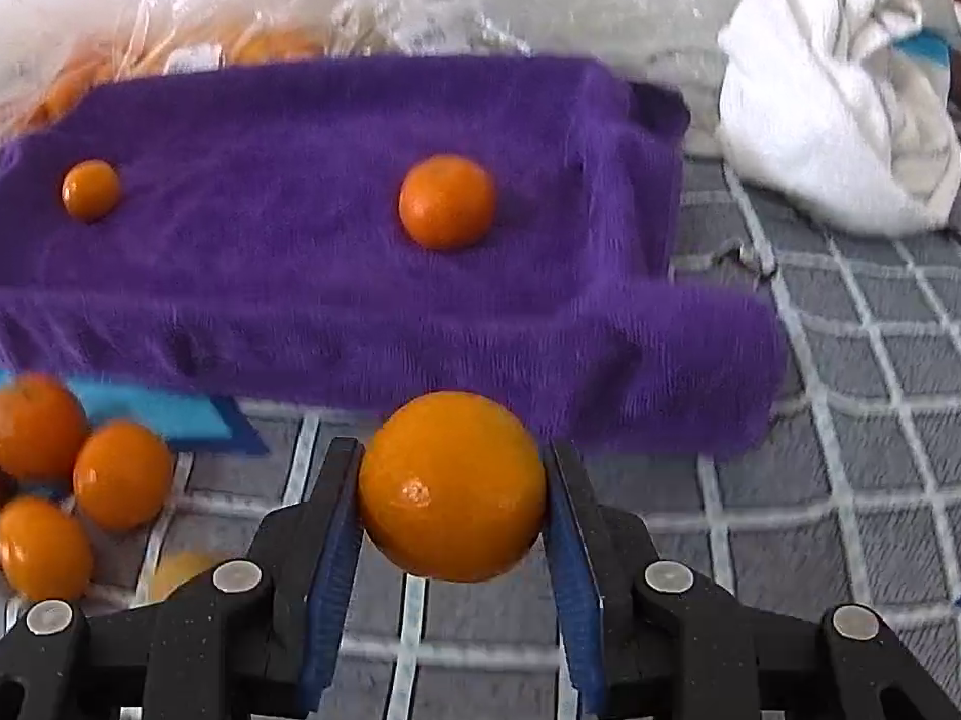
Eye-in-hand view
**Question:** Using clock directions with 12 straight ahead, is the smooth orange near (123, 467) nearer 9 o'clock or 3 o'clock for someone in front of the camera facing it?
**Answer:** 3 o'clock

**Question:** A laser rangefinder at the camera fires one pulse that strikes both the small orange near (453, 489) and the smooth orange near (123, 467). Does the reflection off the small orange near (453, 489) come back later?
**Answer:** no

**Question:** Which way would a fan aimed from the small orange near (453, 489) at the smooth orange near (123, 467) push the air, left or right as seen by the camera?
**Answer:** left

